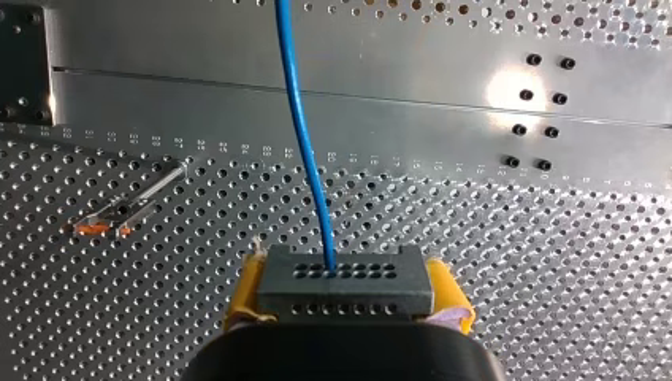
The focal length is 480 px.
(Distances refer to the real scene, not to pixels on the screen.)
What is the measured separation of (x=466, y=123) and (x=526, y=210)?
0.107 metres

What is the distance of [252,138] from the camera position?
17.14 inches

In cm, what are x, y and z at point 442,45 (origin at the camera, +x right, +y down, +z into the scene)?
(9.0, -13.6, 41.2)

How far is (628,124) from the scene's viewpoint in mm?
434

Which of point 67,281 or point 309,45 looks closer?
point 309,45

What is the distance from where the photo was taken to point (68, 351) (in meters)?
0.500

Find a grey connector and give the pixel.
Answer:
(346, 283)

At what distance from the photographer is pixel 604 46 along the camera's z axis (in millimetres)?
413

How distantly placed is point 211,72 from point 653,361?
0.538m

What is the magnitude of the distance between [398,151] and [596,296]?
10.05 inches

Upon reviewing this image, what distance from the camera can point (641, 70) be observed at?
16.52 inches

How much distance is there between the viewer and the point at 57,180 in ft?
1.460

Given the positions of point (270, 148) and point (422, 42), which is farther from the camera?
point (270, 148)

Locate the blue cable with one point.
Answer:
(306, 135)

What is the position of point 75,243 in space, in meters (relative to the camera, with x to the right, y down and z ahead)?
(-0.256, 0.039, 0.467)

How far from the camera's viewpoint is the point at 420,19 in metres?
0.406

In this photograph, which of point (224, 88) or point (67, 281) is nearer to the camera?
point (224, 88)

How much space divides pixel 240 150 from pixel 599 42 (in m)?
0.329

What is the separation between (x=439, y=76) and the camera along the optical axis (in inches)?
16.53
